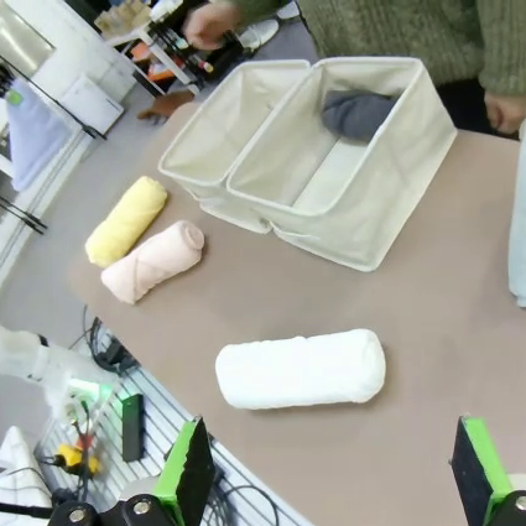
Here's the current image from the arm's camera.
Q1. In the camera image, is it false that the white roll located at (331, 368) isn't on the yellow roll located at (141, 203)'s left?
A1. No.

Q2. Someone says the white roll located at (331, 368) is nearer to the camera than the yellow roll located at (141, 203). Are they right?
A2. Yes.

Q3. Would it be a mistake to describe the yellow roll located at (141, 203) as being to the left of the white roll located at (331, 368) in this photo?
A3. No.

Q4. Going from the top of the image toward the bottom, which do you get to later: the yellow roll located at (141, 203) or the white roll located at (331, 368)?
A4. The white roll.

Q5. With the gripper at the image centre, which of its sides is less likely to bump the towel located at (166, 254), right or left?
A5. Right.

